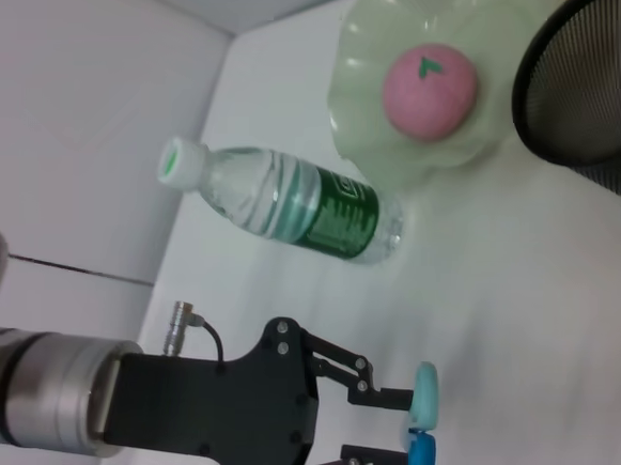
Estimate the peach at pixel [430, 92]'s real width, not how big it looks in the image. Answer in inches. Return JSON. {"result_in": 2.4}
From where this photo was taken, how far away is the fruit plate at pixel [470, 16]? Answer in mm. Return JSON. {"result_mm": 485}
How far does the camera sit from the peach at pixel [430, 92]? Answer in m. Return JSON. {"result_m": 0.427}
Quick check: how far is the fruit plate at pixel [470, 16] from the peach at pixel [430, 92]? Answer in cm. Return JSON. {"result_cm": 9.6}
